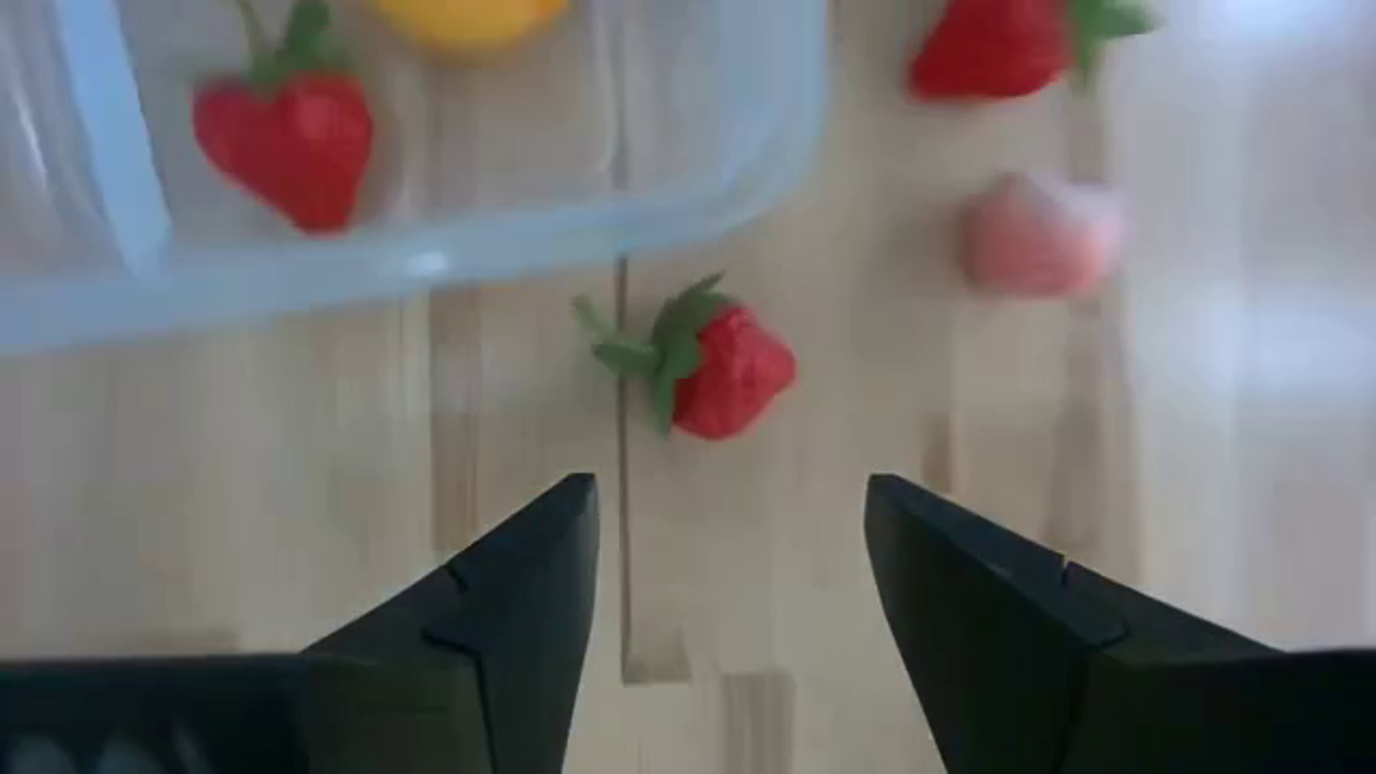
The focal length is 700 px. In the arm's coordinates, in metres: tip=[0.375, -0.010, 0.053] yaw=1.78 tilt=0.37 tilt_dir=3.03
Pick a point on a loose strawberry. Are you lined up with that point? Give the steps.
Loose strawberry: at (732, 370)
Going straight down, the gripper lands at: (694, 461)
Offset right in the picture ≈ 0.006 m
Offset up in the picture ≈ 0.022 m
Picture right, in the arm's axes = (cos(yaw), sin(yaw)) = (cos(1.78), sin(1.78)) = (-0.208, 0.978)
Picture up, in the arm's axes = (-sin(yaw), cos(yaw)) = (-0.978, -0.208)
Move = offset right × picture right + offset up × picture up = 0.006 × (-0.208, 0.978) + 0.022 × (-0.978, -0.208) = (-0.023, 0.001) m
Goal = tip + move = (0.375, -0.010) + (-0.023, 0.001) = (0.352, -0.009) m
Distance to move = √((-0.023)² + 0.001²) = 0.023 m
Lined up (within 0.02 m)? 0.023 ≥ 0.02, so no
